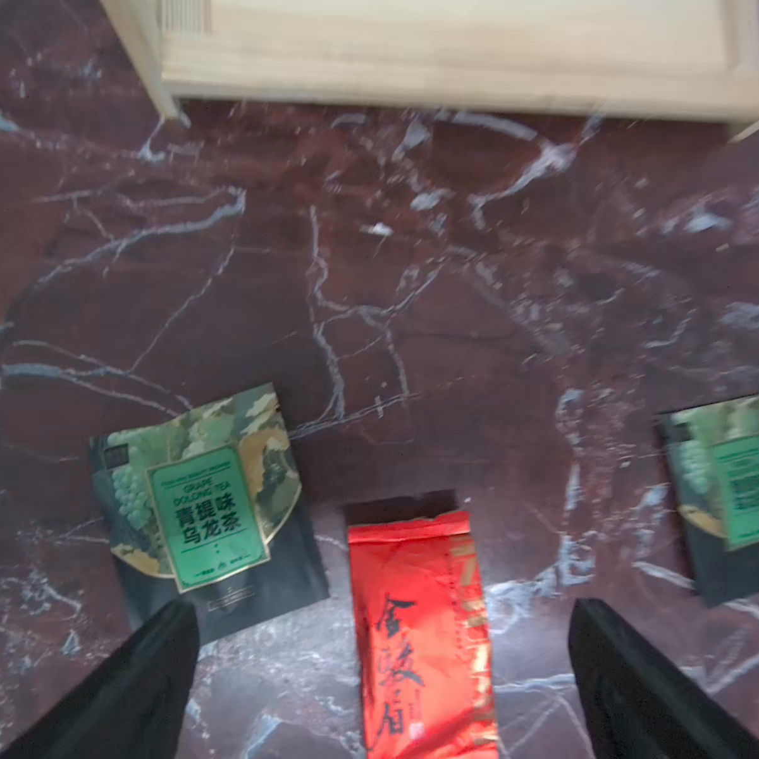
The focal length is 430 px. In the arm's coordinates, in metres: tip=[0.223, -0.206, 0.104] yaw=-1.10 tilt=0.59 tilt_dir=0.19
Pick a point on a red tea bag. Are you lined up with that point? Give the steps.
Red tea bag: at (419, 596)
Spot straight below the gripper: (343, 519)
Error right in the image ≈ 0.029 m
Error up in the image ≈ -0.026 m
Image right, in the arm's axes = (cos(yaw), sin(yaw)) = (cos(-1.10), sin(-1.10)) = (0.454, -0.891)
Image up, in the arm's axes = (-sin(yaw), cos(yaw)) = (0.891, 0.454)
Move = error right · image right + error up · image up = 0.029 · (0.454, -0.891) + (-0.026) · (0.891, 0.454) = (-0.010, -0.038) m
Target = tip + move = (0.223, -0.206) + (-0.010, -0.038) = (0.213, -0.244) m
Length of the move = √((-0.010)² + (-0.038)²) = 0.039 m
Lined up (within 0.02 m)? 0.039 ≥ 0.02, so no
